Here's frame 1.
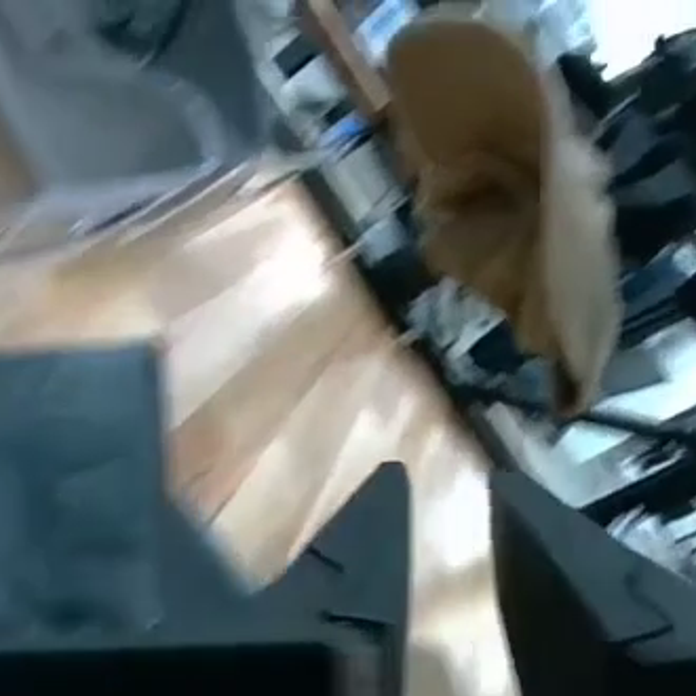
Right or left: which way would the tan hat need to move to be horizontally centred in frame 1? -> Left
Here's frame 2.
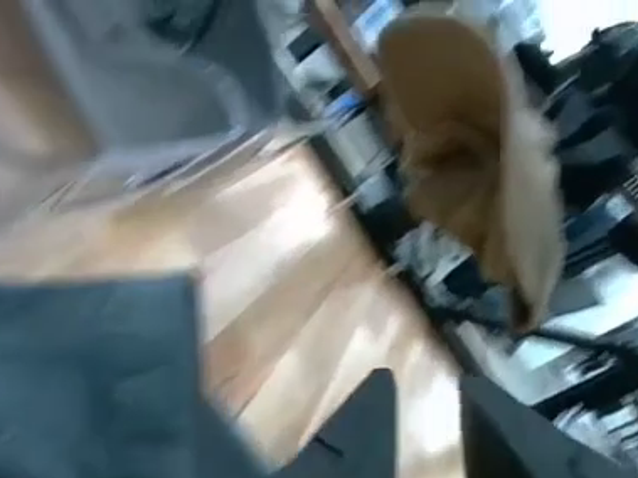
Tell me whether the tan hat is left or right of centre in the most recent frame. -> Right
